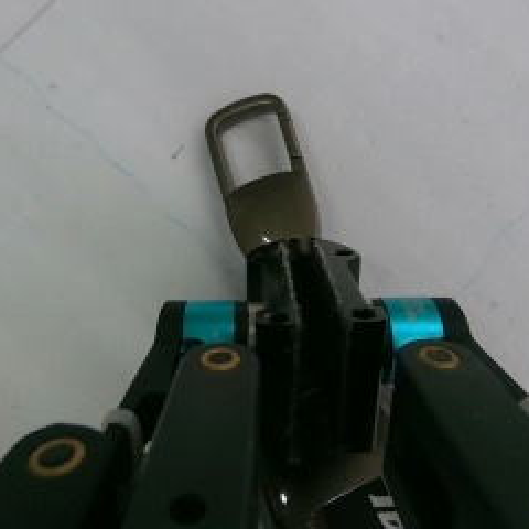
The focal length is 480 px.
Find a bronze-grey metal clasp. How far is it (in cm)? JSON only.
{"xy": [270, 203], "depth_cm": 9.2}
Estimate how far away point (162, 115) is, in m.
0.122
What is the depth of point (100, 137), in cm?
12.1
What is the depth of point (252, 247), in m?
0.093
